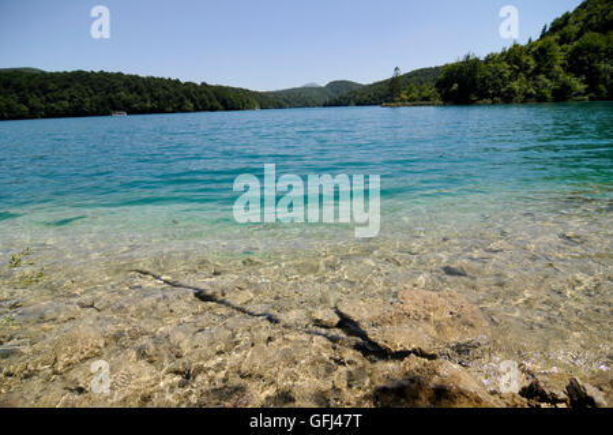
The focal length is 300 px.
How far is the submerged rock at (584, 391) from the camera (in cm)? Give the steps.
Edges: (566, 393), (603, 393)
Actual size ≈ 27.8 cm
Apparent size = 603 − 566 = 37 px
Distance from the camera = focal length × actual size / apparent size = 300 × 27.8 / 37 = 225.4 cm
